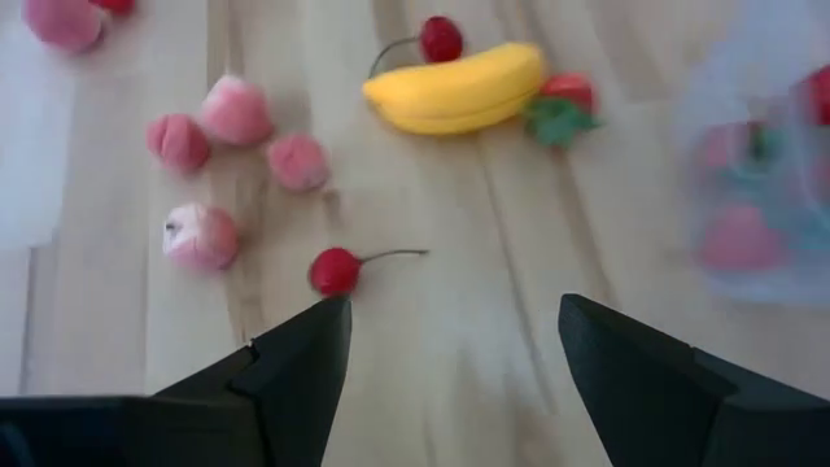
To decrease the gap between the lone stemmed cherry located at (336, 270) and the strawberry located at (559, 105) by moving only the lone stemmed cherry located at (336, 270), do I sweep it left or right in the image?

Right

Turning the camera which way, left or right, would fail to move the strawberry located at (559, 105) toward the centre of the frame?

Left

